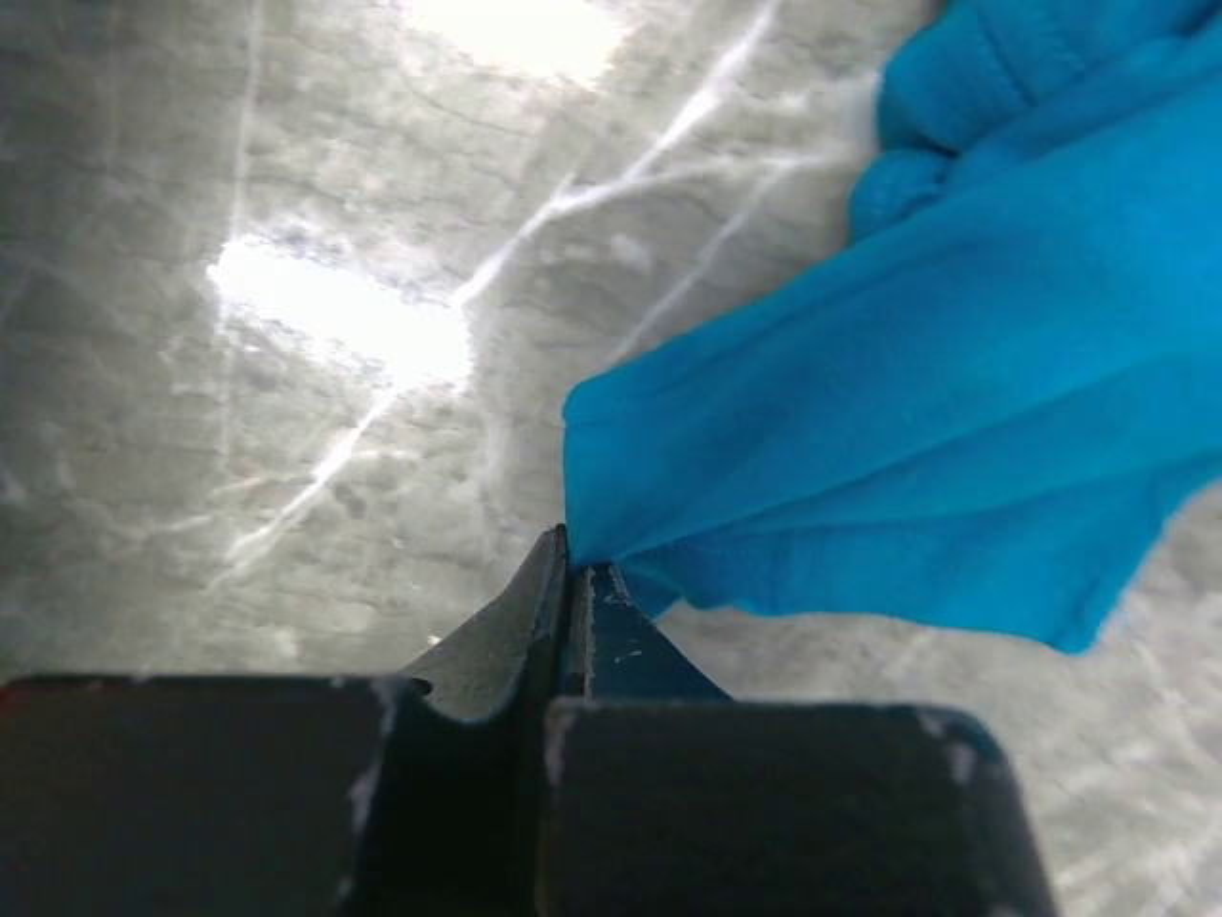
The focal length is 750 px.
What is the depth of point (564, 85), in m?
0.13
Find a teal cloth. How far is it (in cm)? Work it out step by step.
Location: (957, 428)
Opposite edges: (893, 58), (893, 614)
Span in the image = 614 − 58 = 556 px
Physical span ≈ 11.6 cm
Distance = focal length × physical span / span in the image = 750 × 11.6 / 556 = 15.6 cm
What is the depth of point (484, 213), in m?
0.14
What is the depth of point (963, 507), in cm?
16.2
